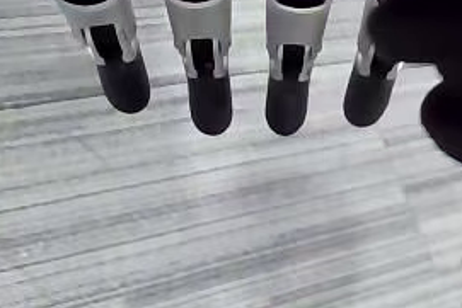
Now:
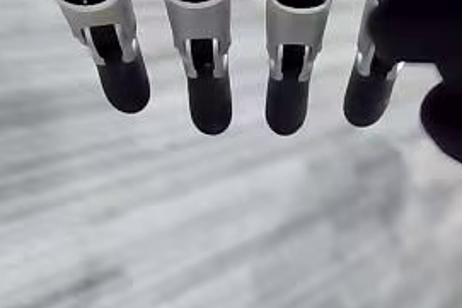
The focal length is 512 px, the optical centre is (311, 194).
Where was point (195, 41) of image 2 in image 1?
on the gripper
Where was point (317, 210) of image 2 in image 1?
out of view
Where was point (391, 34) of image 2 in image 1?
on the gripper
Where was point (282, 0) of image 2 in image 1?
on the gripper
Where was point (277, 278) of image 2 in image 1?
out of view
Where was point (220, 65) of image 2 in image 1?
on the gripper
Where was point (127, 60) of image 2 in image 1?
on the gripper
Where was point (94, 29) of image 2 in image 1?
on the gripper
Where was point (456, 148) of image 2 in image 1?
on the gripper
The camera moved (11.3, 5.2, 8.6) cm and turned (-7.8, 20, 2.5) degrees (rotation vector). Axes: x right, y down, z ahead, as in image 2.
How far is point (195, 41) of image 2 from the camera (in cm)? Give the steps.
In image 1: it moves with the camera, so can't triangulate
Estimated depth ~ 14.9 cm
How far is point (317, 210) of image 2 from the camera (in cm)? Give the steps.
In image 1: out of view, so can't triangulate
Estimated depth ~ 72.4 cm
